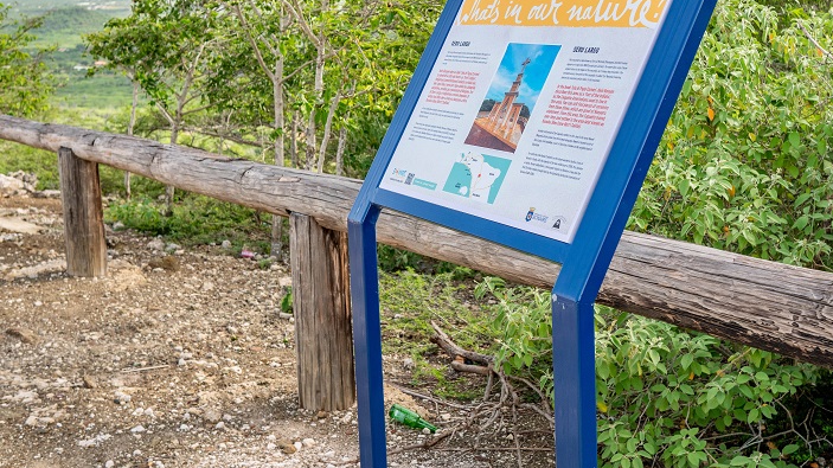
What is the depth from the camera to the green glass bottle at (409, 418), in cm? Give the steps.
Edge pixels: (389, 409), (435, 431)
True size across the line of sight ≈ 18.5 cm
Size in the image = √((435 - 389)² + (431 - 409)²) = 51 px
Focal length ≈ 880 px
Distance from the camera = focal length · true size / size in the image = 880 · 18.5 / 51 = 319.2 cm
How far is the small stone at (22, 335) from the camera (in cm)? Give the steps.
Edge pixels: (5, 332), (35, 338)
True size across the line of sight ≈ 14.5 cm
Size in the image = √((35 - 5)² + (338 - 332)²) = 31 px
Distance from the camera = focal length · true size / size in the image = 880 · 14.5 / 31 = 411.6 cm
